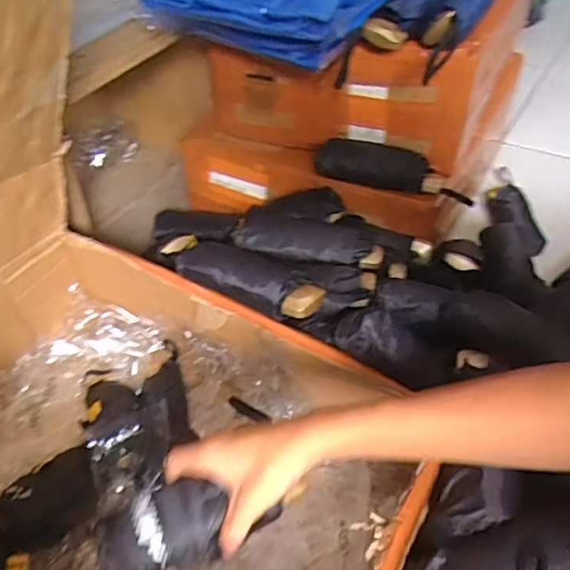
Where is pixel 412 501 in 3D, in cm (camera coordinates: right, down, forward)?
(10.2, 17.4, 48.4)

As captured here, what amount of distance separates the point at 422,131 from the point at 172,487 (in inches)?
22.34

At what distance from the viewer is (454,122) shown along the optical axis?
0.820 m

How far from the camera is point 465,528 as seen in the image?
0.477 m

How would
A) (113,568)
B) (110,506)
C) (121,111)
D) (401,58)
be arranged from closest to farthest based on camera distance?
(113,568)
(110,506)
(401,58)
(121,111)

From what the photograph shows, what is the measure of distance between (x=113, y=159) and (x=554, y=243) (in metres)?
0.758

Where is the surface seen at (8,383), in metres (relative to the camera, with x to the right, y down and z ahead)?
(-0.362, 0.129, 0.759)

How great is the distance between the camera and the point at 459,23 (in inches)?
26.88

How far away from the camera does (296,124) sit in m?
0.833

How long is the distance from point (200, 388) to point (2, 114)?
0.416 metres

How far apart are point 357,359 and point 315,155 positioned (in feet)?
1.214

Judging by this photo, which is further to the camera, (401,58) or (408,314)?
(401,58)

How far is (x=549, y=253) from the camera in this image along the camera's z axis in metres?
0.943

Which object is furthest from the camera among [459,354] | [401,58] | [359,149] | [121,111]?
[121,111]

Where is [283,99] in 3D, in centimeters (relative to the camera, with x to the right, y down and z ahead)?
(-0.2, -25.6, 81.9)

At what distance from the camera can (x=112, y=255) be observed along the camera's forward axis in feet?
2.356

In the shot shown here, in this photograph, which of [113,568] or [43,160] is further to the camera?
[43,160]

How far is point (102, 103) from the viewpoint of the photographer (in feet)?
3.609

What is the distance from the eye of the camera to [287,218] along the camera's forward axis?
75.9cm

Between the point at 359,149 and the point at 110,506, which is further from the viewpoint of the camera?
the point at 359,149

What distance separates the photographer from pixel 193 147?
907mm

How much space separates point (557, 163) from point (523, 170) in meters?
0.087

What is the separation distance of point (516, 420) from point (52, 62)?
49.8 centimetres
